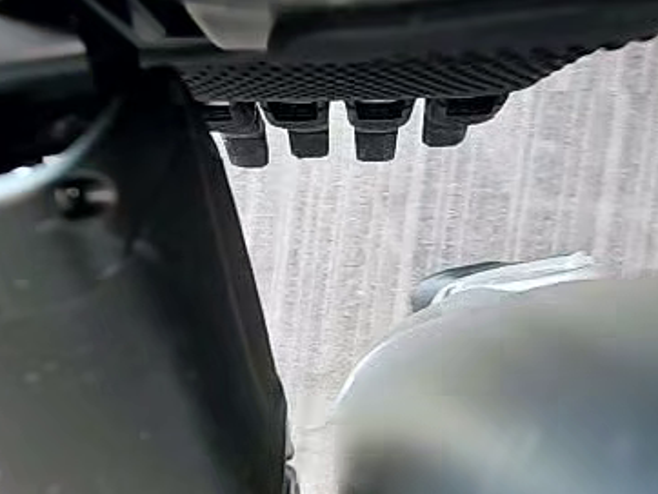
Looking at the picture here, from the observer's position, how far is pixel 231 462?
6.7cm

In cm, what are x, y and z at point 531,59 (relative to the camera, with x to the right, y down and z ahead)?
(2.6, -2.4, 6.9)

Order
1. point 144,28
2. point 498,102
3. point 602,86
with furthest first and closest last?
point 602,86 → point 498,102 → point 144,28

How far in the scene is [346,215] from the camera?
1.846ft

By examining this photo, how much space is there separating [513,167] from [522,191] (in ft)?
0.083

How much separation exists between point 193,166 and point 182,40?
0.047 ft

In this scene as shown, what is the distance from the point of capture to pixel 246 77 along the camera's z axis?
0.260 feet

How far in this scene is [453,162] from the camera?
1.798 feet

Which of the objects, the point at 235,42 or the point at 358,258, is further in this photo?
the point at 358,258

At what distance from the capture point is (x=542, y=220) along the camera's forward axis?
54.3 cm

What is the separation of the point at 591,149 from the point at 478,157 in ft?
0.354

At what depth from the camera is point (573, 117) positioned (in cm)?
53.4

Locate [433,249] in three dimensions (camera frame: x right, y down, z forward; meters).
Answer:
(0.107, 0.003, 0.556)

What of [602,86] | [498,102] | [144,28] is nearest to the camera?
[144,28]

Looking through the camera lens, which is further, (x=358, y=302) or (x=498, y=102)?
(x=358, y=302)

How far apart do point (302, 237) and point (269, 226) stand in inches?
1.43

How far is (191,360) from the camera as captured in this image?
6.1 centimetres

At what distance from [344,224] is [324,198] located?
3.3 cm

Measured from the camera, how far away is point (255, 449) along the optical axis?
2.78 inches

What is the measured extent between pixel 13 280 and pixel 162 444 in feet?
0.079

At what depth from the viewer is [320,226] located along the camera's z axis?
0.566 m

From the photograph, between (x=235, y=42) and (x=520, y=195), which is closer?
(x=235, y=42)

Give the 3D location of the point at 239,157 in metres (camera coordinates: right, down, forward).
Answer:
(-0.023, -0.023, 0.142)
